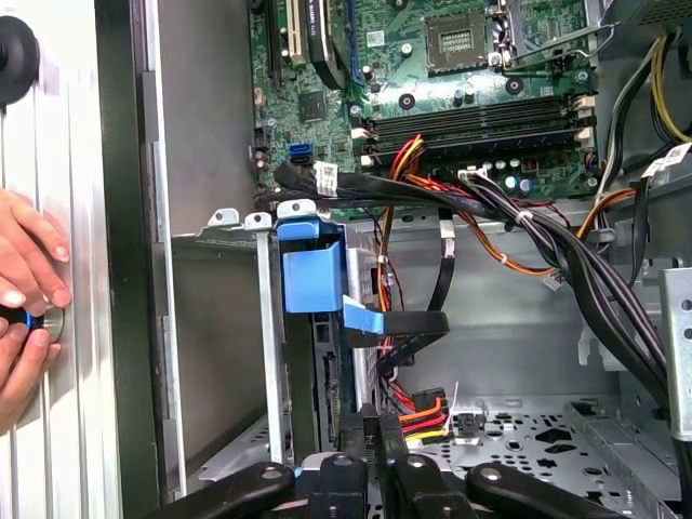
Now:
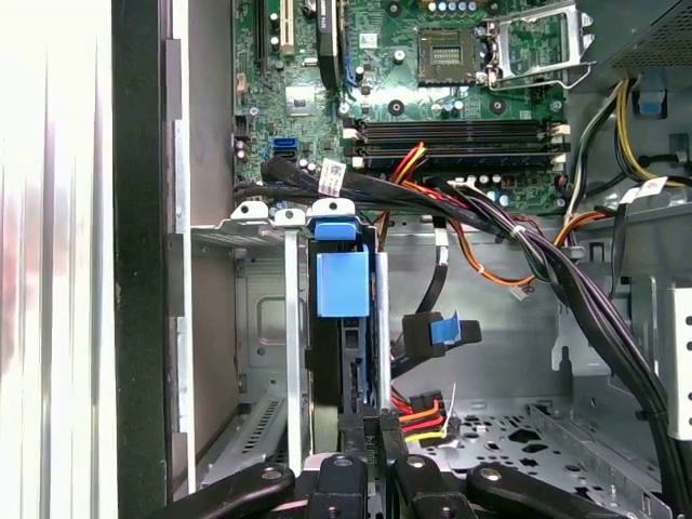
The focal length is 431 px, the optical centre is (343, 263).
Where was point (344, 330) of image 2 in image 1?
[315, 325]
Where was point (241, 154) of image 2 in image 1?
[260, 163]
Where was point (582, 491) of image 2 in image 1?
[595, 495]
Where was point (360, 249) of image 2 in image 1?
[329, 246]
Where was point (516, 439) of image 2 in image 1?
[544, 439]
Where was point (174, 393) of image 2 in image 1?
[163, 383]
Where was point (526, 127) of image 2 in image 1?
[546, 104]
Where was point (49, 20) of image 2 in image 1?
hidden
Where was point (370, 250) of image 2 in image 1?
[341, 247]
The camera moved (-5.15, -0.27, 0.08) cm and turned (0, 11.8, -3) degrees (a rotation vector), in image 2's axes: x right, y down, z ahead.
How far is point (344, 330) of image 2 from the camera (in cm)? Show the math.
Match in image 1: (315, 325)
Lens distortion: small
Corrected for the turn = (315, 325) rotated by (0, -11.8, 3) degrees = (220, 323)
Shift in x = 220 - 344 = -124 px
Pixels from centre = 220 - 343 = -123 px
Depth = (focal length * move right - pixels from centre * move ahead) / shift = (431 * (-5.15) - (-123) * 0.08) / (-124) = (-2219.65 - (-9.84)) / (-124) = -2209.81 / (-124) = 17.8 cm
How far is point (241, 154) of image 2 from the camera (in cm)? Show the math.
Match in image 1: (260, 163)
Lens distortion: small
Corrected for the turn = (260, 163) rotated by (0, -11.8, 3) degrees = (169, 150)
Shift in x = 169 - 241 = -72 px
Pixels from centre = 169 - 343 = -174 px
Depth = (focal length * move right - pixels from centre * move ahead) / shift = (431 * (-5.15) - (-174) * 0.08) / (-72) = (-2219.65 - (-13.92)) / (-72) = -2205.73 / (-72) = 30.6 cm
